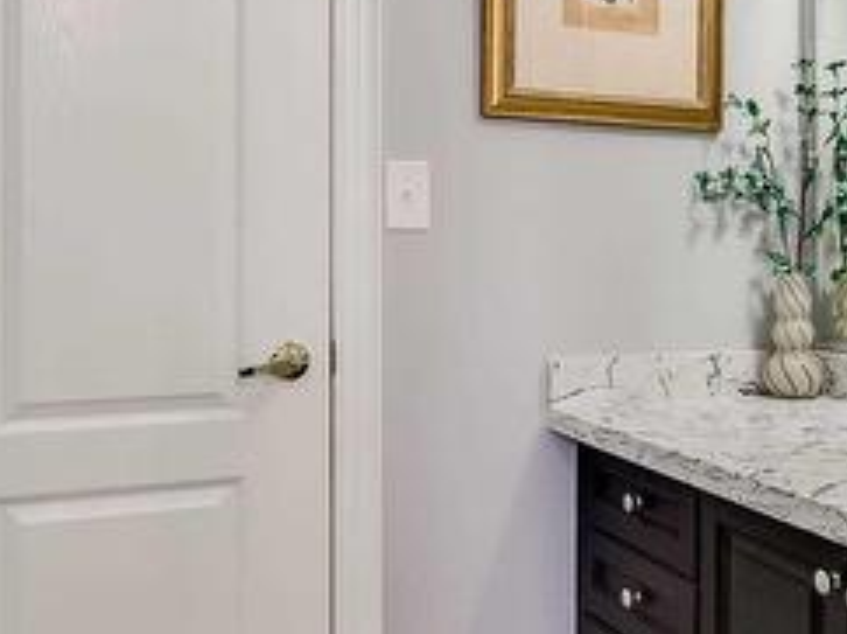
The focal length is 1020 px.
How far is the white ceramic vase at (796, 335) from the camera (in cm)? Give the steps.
Edge pixels: (793, 272), (793, 399)
Actual size ≈ 25.5 cm
Apparent size = 399 - 272 = 127 px
Depth = focal length * actual size / apparent size = 1020 * 25.5 / 127 = 204.8 cm
